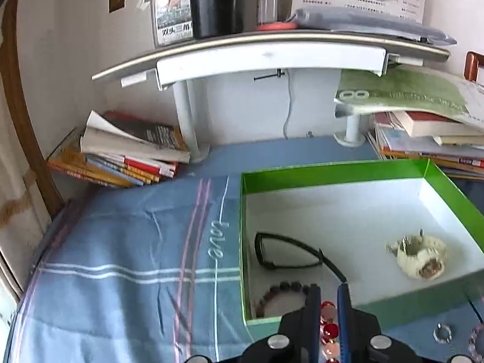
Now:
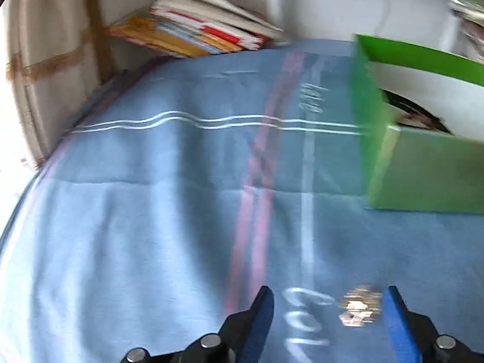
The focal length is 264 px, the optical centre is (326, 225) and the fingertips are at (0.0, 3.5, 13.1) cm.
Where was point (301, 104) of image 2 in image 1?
[209, 249]
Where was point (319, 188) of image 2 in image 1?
[224, 339]
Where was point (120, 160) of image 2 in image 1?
[83, 311]
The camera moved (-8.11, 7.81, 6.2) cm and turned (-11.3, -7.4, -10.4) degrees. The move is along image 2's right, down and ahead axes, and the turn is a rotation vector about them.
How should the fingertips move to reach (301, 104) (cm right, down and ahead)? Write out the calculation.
In image 1: (209, 249)
Lens distortion: too large to triangulate
Depth: about 27.1 cm
Right of the camera: about -2.8 cm
Down from the camera: about -13.5 cm
Offset = (right, down, depth) - fingertips = (-2.8, -13.5, 27.1) - (0.0, 3.5, 13.1) = (-2.8, -17.0, 14.0) cm
Between the fingers? no
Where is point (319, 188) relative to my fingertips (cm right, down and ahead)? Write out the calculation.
In image 1: (224, 339)
Lens distortion: too large to triangulate
Depth: about 20.2 cm
Right of the camera = (x - centre x) * depth / focal length = (319 - 326) * 20.2 / 264 = -0.5 cm
Down from the camera = (y - centre y) * depth / focal length = (188 - 225) * 20.2 / 264 = -2.8 cm
Offset = (right, down, depth) - fingertips = (-0.5, -2.8, 20.2) - (0.0, 3.5, 13.1) = (-0.5, -6.3, 7.1) cm
Between the fingers? no
